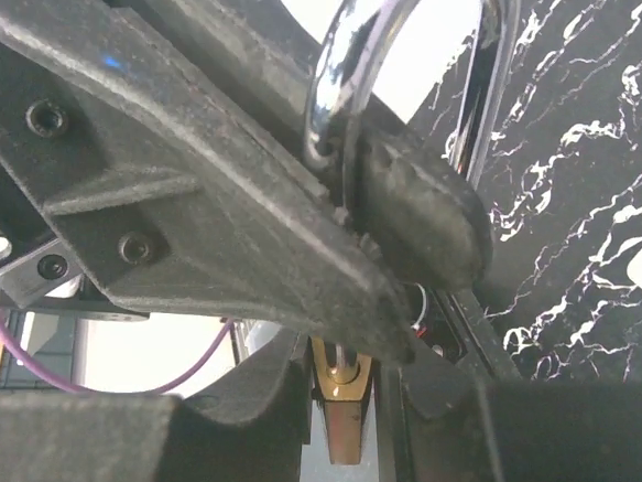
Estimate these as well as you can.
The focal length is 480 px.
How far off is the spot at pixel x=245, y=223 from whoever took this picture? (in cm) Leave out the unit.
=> 6.7
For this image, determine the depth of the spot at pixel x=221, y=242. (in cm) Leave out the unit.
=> 7.6
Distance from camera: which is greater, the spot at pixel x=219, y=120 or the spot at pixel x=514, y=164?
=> spot at pixel x=514, y=164
